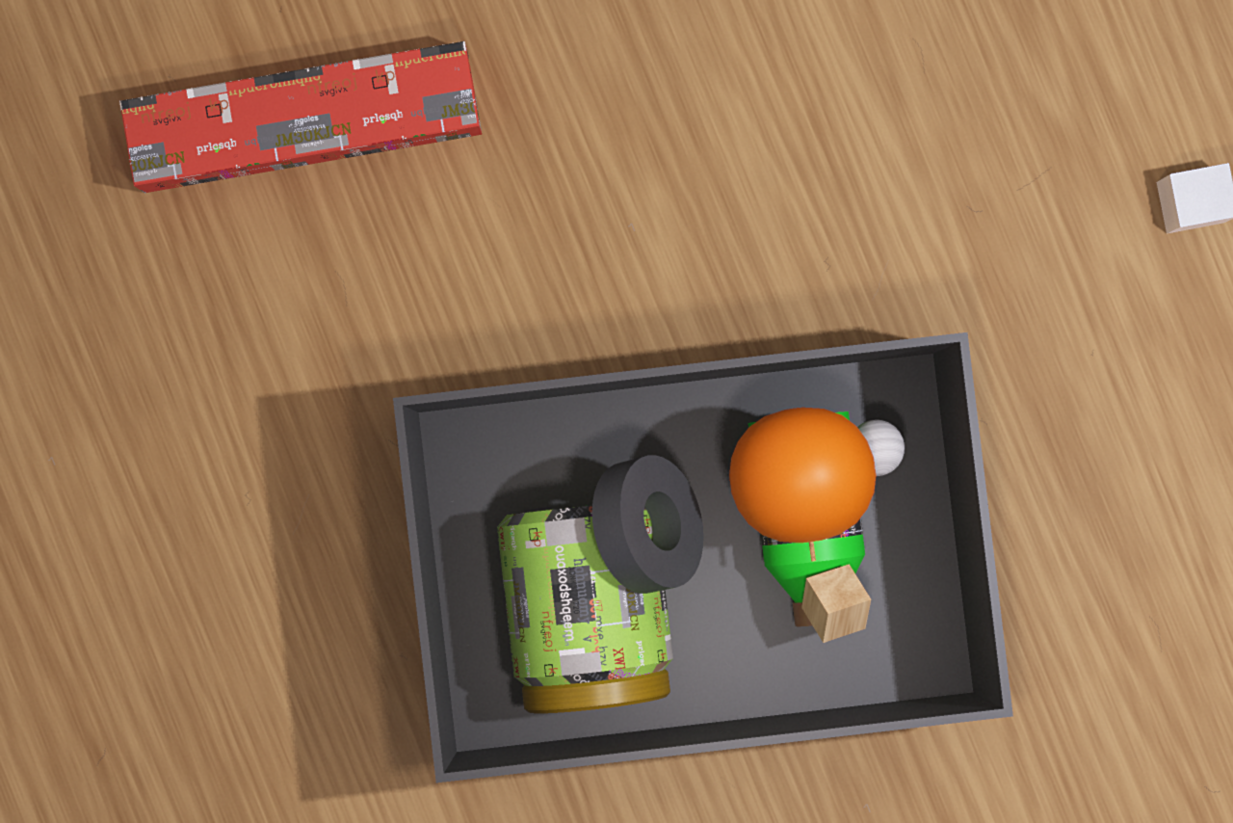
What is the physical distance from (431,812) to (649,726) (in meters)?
0.132

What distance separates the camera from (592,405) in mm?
1506

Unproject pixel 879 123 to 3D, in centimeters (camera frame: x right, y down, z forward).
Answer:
(14.9, -16.2, 151.4)

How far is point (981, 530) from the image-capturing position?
1392 mm

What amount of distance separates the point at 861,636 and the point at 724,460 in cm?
12.5

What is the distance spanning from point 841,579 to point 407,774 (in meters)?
0.271

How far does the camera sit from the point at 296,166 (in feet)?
4.952

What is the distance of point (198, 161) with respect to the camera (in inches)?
58.11

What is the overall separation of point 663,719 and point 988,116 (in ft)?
1.267

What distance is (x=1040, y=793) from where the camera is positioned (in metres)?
1.502

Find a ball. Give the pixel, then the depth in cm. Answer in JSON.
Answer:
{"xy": [883, 444], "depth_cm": 144.4}

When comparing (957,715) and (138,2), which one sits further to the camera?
(138,2)

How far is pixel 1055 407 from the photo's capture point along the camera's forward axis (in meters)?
1.509

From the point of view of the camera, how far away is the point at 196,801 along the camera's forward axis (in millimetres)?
1501

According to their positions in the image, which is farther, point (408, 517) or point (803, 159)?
point (803, 159)

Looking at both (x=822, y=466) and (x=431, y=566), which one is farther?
(x=431, y=566)

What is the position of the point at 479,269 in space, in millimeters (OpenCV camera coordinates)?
(-77, -80, 1511)

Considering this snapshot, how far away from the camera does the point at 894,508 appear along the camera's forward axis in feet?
4.935
